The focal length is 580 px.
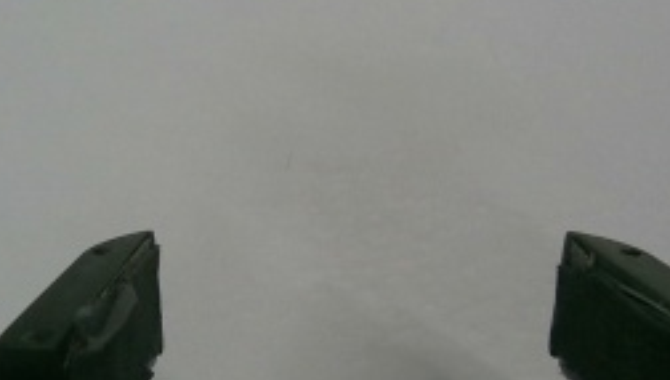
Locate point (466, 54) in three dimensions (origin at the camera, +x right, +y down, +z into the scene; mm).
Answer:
(40, -42, 185)

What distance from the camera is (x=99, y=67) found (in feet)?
0.599

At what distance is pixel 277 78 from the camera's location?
0.180 meters

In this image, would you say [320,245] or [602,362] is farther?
[320,245]

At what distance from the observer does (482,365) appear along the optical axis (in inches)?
5.23

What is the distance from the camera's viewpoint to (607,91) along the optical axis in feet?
0.582

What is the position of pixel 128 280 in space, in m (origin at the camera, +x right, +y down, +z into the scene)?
(-0.030, 0.013, 0.082)

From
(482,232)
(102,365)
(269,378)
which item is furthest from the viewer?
(482,232)

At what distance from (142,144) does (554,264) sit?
0.117 meters

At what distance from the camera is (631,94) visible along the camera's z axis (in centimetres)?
17.7

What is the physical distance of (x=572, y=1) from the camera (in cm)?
19.8

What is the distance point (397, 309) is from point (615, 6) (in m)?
0.129

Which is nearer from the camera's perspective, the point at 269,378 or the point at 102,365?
the point at 102,365

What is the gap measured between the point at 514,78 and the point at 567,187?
0.040 metres

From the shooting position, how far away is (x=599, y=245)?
0.092 metres

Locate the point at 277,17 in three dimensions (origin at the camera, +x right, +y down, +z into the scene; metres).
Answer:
(-0.019, -0.056, 0.194)

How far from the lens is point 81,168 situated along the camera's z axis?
0.162m

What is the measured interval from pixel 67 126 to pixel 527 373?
143 millimetres

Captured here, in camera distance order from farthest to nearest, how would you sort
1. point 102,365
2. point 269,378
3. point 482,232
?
point 482,232 > point 269,378 > point 102,365

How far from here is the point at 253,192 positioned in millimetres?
158

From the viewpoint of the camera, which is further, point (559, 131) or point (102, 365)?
point (559, 131)

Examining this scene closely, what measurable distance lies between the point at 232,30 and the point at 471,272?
0.358 ft

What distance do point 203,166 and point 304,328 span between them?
0.184 ft
